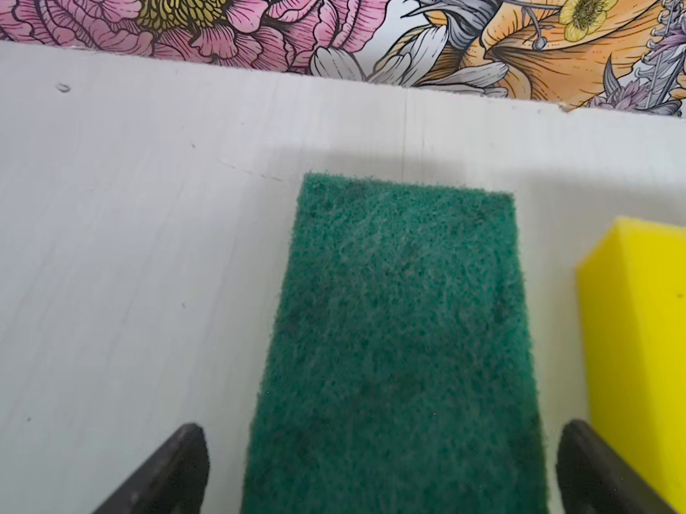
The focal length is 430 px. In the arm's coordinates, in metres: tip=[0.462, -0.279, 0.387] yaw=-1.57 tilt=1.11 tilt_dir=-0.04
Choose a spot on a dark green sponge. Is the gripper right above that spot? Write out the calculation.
Dark green sponge: pixel (398, 331)
Spot straight below the gripper: (380, 455)
Offset right in the picture ≈ 0.004 m
Offset up in the picture ≈ 0.026 m
Picture right, in the arm's axes = (cos(yaw), sin(yaw)) = (cos(-1.57), sin(-1.57)) = (0.001, -1.000)
Picture up, in the arm's axes = (-sin(yaw), cos(yaw)) = (1.000, 0.001)
Move = offset right · picture right + offset up · picture up = 0.004 · (0.001, -1.000) + 0.026 · (1.000, 0.001) = (0.026, -0.004) m
Target = tip + move = (0.462, -0.279) + (0.026, -0.004) = (0.488, -0.283) m
Distance to move = √(0.026² + (-0.004)²) = 0.026 m
Lined up (within 0.02 m)? 0.026 ≥ 0.02, so no
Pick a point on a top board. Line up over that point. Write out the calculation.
Top board: pixel (18, 267)
Spot straight below the gripper: (380, 455)
Offset right in the picture ≈ -0.113 m
Offset up in the picture ≈ 0.051 m
Picture right, in the arm's axes = (cos(yaw), sin(yaw)) = (cos(-1.57), sin(-1.57)) = (0.001, -1.000)
Picture up, in the arm's axes = (-sin(yaw), cos(yaw)) = (1.000, 0.001)
Move = offset right · picture right + offset up · picture up = -0.113 · (0.001, -1.000) + 0.051 · (1.000, 0.001) = (0.051, 0.113) m
Target = tip + move = (0.462, -0.279) + (0.051, 0.113) = (0.513, -0.166) m
Distance to move = √(0.051² + 0.113²) = 0.124 m
Lined up to begin with (within 0.02 m)? 0.124 ≥ 0.02, so no
